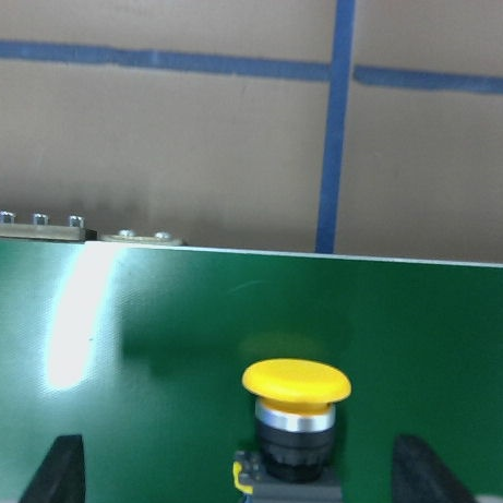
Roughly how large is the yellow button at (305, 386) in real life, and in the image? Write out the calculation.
True size ≈ 4.3 cm
Edge pixels: (244, 386), (350, 386)
Size in pixels = 350 - 244 = 106 px
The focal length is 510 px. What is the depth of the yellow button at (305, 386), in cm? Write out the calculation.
Depth = focal length · true size / size in pixels = 510 · 4.3 / 106 = 20.7 cm
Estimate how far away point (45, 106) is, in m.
0.270
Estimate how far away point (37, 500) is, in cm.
11.2
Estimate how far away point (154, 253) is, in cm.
20.5
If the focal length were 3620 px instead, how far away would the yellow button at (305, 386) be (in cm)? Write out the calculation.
Depth = focal length · true size / size in pixels = 3620 · 4.3 / 106 = 146.8 cm
